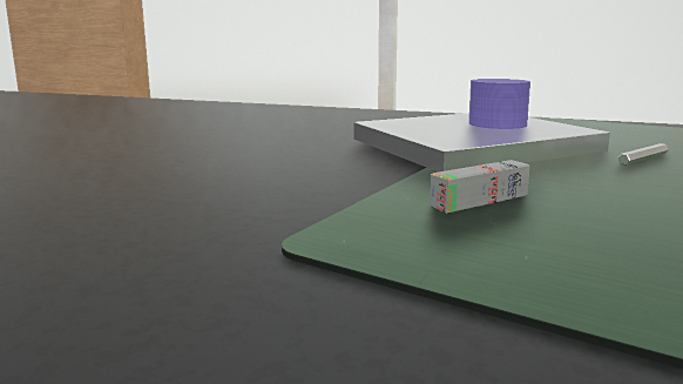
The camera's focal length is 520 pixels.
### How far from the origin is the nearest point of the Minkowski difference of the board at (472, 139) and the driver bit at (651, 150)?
0.9 inches

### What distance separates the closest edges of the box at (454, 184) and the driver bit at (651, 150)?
4.3 inches

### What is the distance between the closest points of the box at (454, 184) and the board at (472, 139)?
1.8 inches

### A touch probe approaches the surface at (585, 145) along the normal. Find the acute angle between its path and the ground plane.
0 degrees

